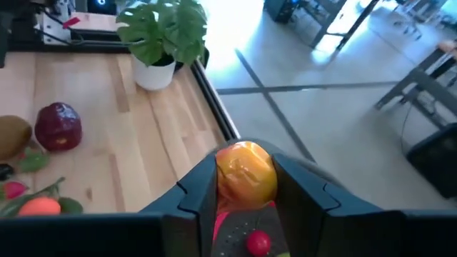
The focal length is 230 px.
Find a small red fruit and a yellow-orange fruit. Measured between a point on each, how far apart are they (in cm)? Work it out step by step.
Small red fruit: pixel (257, 243), depth ~ 24.4 cm
Yellow-orange fruit: pixel (244, 173), depth ~ 9.1 cm
Offset across the image ~ 10.7 cm
Depth offset = 24.4 - 9.1 = 15.3 cm
Total distance = sqrt(offset across the image**2 + depth offset**2) = sqrt(10.7**2 + 15.3**2) = 18.7 cm
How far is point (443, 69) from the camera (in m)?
2.298
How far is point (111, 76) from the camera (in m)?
0.542
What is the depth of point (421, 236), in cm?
3.6
